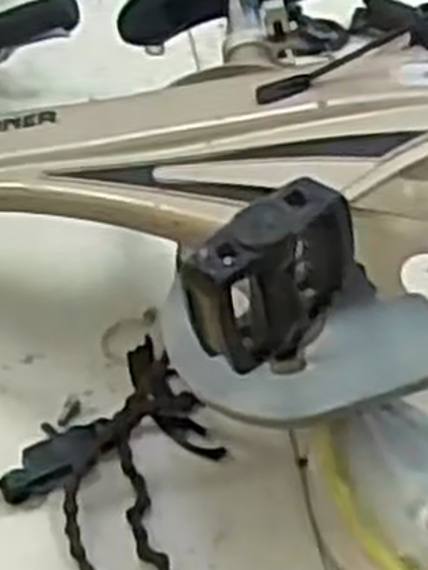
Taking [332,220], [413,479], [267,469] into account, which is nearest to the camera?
[332,220]

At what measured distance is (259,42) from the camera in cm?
73.2

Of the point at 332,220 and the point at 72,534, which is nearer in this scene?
the point at 332,220

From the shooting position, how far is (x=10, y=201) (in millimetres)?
703

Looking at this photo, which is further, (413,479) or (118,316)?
(118,316)

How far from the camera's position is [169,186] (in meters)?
0.667

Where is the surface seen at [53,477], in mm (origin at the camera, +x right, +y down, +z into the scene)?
(-100, 119, 688)

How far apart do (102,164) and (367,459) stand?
0.240 m

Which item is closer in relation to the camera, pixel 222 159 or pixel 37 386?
pixel 222 159

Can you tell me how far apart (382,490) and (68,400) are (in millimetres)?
213

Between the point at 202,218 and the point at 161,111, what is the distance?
87 mm

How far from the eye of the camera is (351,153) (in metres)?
0.624

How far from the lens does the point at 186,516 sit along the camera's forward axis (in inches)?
27.34

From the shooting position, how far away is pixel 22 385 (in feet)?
2.447

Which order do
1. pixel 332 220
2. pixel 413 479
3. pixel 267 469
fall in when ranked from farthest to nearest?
1. pixel 267 469
2. pixel 413 479
3. pixel 332 220

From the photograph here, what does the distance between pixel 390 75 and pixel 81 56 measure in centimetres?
41.1

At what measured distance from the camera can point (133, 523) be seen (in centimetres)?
69.0

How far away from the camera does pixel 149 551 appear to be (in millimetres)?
671

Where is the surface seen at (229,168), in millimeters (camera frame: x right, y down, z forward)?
(9, -70, 654)

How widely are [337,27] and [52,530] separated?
0.599 m

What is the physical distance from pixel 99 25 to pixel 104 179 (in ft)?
1.396

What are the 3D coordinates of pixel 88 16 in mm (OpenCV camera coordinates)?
(-123, -265, 1047)

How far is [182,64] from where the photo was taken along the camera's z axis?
1.005m
